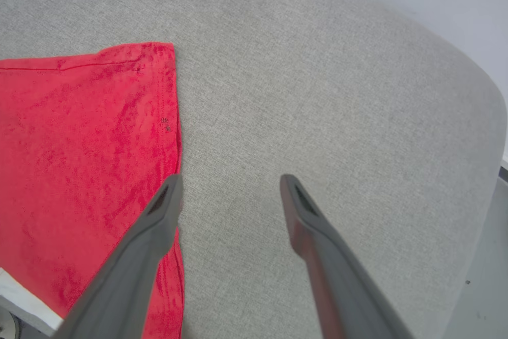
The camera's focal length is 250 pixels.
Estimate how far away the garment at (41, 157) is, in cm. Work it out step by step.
True size ~ 22.6 cm
Edges: (39, 58), (45, 304)
Size in pixels = sqrt((45 - 39)**2 + (304 - 58)**2) = 246 px
Distance from the camera = focal length * true size / size in pixels = 250 * 22.6 / 246 = 23.0 cm
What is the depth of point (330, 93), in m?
0.263
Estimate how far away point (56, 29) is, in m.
0.242
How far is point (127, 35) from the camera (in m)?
0.247
